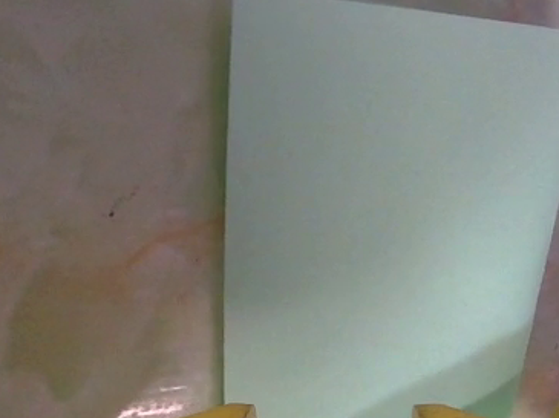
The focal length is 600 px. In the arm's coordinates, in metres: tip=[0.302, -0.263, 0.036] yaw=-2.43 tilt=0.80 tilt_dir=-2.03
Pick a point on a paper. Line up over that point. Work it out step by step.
Paper: pixel (398, 138)
Spot straight below the gripper: (248, 347)
Offset right in the image ≈ 0.039 m
Offset up in the image ≈ 0.036 m
Image right, in the arm's axes = (cos(yaw), sin(yaw)) = (cos(-2.43), sin(-2.43)) = (-0.757, -0.653)
Image up, in the arm's axes = (-sin(yaw), cos(yaw)) = (0.653, -0.757)
Move = offset right × image right + offset up × image up = 0.039 × (-0.757, -0.653) + 0.036 × (0.653, -0.757) = (-0.006, -0.053) m
Target = tip + move = (0.302, -0.263) + (-0.006, -0.053) = (0.296, -0.316) m
Length of the move = √((-0.006)² + (-0.053)²) = 0.053 m
Lined up before the move (within 0.02 m)? 0.053 ≥ 0.02, so no
